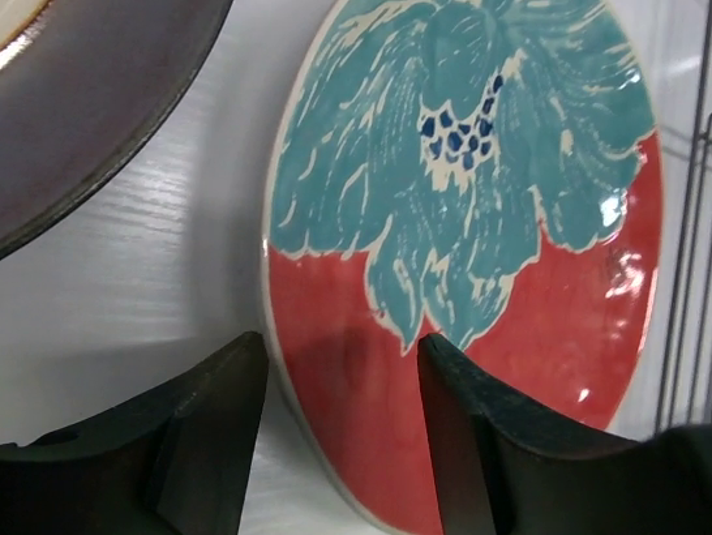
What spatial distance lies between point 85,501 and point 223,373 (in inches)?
2.31

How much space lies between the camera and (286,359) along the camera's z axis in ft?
0.42

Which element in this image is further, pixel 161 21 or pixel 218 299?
pixel 218 299

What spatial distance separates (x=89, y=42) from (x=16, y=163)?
27 mm

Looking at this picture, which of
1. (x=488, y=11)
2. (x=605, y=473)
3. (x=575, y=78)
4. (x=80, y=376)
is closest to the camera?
(x=605, y=473)

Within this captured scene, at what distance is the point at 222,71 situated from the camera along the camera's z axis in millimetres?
137

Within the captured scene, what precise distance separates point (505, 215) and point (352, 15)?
3.87 inches

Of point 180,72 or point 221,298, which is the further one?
point 221,298

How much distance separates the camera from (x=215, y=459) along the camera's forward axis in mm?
109

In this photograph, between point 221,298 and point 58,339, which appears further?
point 221,298

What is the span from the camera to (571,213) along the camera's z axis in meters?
0.22

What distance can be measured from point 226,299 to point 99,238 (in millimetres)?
36

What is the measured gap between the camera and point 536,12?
0.19 meters

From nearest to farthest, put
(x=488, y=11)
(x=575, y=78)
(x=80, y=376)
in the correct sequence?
(x=80, y=376), (x=488, y=11), (x=575, y=78)

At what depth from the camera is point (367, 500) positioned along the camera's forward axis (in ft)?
0.48

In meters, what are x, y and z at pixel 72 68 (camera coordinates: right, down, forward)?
(-0.053, -0.037, 0.097)

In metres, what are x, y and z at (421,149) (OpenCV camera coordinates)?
(0.022, -0.038, 0.169)

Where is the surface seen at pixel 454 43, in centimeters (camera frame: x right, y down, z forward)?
(3.2, -7.3, 17.0)

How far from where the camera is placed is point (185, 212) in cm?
13.3

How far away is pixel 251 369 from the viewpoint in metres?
0.14

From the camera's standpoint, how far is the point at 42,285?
11.4 centimetres

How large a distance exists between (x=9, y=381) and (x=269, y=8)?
11.5 centimetres

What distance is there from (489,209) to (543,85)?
0.06 metres
